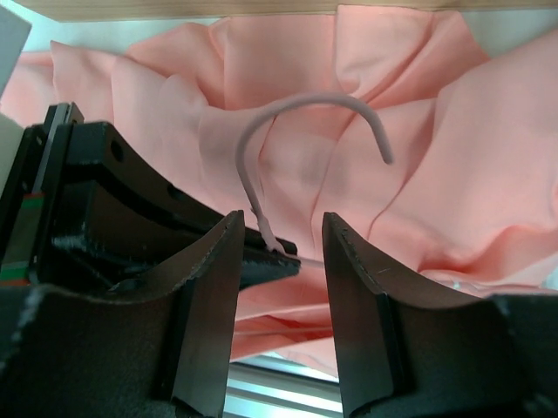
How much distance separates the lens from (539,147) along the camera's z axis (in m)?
0.210

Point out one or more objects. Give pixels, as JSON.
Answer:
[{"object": "hanger", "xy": [302, 99]}]

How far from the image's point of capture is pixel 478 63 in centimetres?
23.5

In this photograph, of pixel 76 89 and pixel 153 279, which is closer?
pixel 153 279

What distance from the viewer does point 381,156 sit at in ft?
0.748

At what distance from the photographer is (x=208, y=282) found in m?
0.082

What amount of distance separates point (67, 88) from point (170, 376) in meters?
0.307

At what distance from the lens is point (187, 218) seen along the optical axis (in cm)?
14.6

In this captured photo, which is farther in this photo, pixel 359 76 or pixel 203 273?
pixel 359 76

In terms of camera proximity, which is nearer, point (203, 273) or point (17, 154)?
point (203, 273)

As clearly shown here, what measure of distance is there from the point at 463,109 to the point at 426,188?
0.052m

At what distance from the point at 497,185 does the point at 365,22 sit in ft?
0.488

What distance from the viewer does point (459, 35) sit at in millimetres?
235

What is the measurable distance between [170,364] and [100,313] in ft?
0.089

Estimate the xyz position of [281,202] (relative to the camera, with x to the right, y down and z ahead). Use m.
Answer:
(-0.001, -0.006, 0.240)

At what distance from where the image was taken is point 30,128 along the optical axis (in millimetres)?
108

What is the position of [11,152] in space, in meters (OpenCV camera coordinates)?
(-0.082, -0.018, 0.102)

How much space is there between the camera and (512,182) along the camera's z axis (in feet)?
0.698
